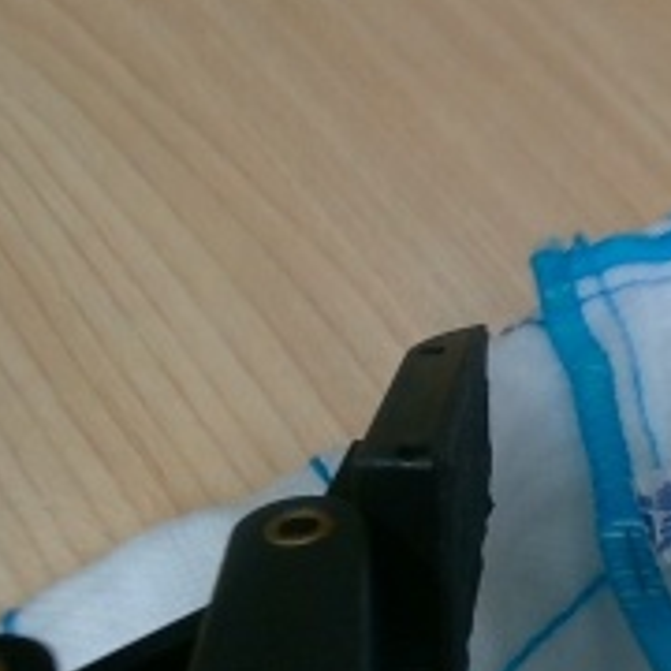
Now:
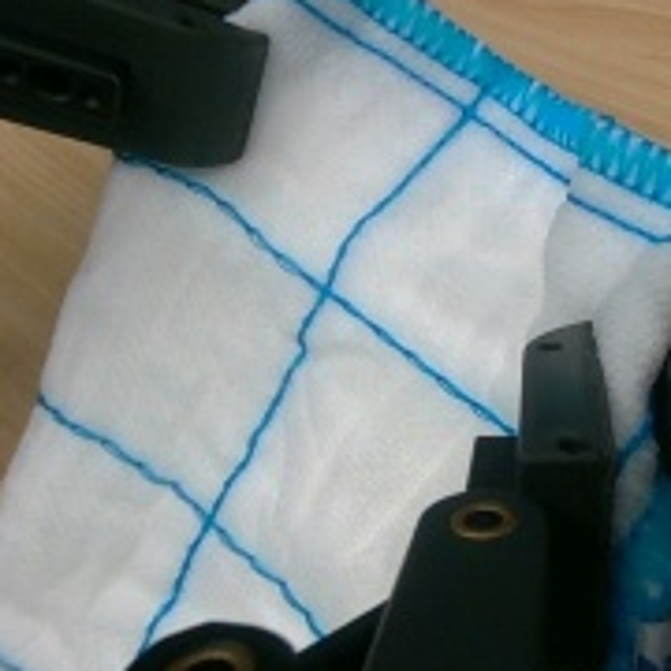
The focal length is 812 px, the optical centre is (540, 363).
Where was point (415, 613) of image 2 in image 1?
on the gripper
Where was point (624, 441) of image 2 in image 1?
moved
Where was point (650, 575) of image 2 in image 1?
moved
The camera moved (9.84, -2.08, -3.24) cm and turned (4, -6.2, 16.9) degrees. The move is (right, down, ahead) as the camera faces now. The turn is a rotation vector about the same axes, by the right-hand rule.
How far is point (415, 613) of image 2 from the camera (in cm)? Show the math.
In image 1: it moves with the camera, so can't triangulate
Depth by eye ≈ 6.0 cm
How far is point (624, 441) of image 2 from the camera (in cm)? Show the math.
In image 1: it moved, so can't triangulate
Depth by eye ≈ 9.2 cm
